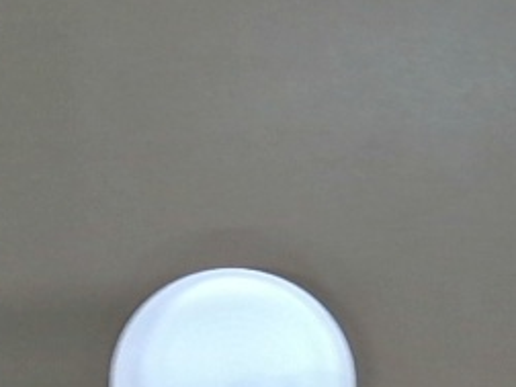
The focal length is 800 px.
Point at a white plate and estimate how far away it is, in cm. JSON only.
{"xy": [232, 357], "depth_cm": 61.8}
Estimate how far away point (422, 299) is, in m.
0.623
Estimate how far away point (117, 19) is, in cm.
57.5
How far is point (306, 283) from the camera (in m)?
0.616
